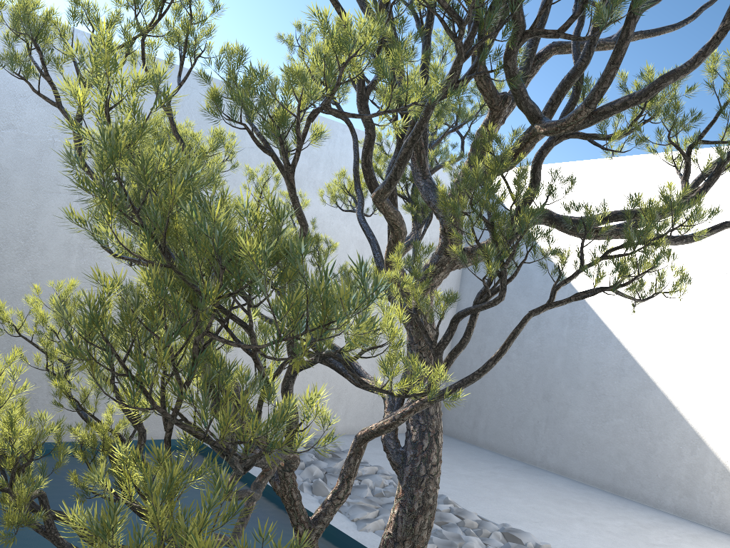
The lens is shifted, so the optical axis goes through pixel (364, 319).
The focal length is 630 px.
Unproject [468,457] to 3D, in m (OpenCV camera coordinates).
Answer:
(0.93, 1.23, 5.64)

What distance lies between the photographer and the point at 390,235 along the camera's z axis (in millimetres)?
2076

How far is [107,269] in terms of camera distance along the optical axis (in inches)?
174

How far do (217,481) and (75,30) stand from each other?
4388 millimetres

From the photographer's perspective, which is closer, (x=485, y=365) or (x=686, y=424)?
(x=485, y=365)

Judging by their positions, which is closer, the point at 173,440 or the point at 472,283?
the point at 173,440

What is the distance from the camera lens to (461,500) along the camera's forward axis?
4.30 m

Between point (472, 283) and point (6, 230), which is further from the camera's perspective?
point (472, 283)

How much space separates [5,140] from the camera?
3.95 m

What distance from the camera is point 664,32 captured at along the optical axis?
213cm

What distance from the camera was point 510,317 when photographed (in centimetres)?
604

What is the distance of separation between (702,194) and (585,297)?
0.38 m

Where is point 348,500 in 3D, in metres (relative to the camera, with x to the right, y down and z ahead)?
(-0.10, 1.11, 3.89)

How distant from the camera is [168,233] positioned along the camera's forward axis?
822 mm

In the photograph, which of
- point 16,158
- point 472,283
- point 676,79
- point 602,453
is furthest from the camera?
point 472,283

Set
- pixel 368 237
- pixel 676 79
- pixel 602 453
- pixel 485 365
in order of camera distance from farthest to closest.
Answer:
pixel 602 453
pixel 368 237
pixel 485 365
pixel 676 79

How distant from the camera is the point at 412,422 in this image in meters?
2.36

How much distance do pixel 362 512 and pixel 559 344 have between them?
275cm

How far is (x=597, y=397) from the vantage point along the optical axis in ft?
17.2

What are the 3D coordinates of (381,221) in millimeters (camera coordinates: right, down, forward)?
(149, -912, 5858)

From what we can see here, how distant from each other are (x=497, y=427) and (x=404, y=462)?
12.8 feet

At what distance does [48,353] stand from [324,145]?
3.83 metres

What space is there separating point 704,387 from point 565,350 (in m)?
1.20
